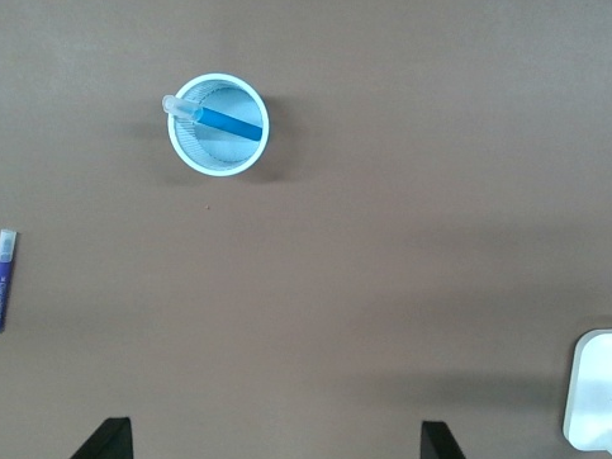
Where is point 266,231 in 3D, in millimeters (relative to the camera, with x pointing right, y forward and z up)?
(-45, 569, -3)

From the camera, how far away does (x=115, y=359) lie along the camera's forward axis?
23.58 inches

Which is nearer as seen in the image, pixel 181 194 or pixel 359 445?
pixel 181 194

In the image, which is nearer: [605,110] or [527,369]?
[605,110]

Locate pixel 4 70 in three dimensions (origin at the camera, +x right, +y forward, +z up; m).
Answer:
(-0.319, 0.527, 0.168)

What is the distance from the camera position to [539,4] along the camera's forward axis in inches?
20.59

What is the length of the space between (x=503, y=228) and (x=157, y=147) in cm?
40.7

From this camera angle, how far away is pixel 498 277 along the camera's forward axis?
58.5cm

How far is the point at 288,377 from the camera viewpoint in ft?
1.995

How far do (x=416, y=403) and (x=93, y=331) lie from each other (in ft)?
1.358

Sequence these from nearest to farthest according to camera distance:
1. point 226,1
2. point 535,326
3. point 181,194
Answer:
point 226,1, point 181,194, point 535,326

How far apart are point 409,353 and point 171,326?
0.295 metres

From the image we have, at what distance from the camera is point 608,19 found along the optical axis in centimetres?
52.7

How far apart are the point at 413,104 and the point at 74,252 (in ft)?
1.382

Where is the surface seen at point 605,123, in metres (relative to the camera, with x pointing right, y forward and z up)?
(0.337, 0.550, 0.119)

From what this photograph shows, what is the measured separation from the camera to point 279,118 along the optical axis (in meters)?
0.543

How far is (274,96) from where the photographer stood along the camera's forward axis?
1.766 ft

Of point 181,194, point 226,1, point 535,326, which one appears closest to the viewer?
point 226,1

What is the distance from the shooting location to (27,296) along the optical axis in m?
0.580

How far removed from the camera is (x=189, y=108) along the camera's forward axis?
44.5 cm

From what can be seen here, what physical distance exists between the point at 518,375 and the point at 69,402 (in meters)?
0.574

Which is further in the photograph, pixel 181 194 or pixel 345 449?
pixel 345 449

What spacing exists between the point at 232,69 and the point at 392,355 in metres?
0.384
